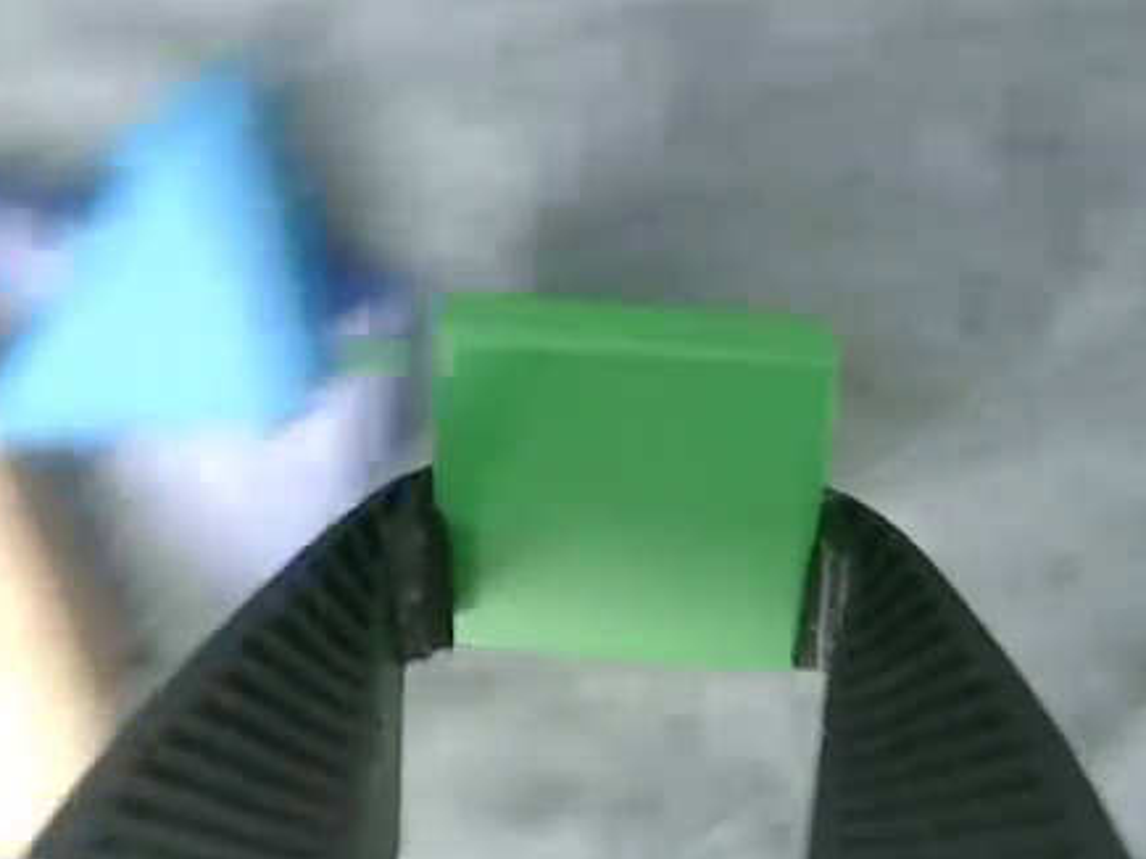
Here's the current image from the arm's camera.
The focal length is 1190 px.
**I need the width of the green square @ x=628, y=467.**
0.037 meters

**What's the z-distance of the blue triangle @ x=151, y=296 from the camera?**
0.110 meters

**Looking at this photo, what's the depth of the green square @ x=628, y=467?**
0.111 meters

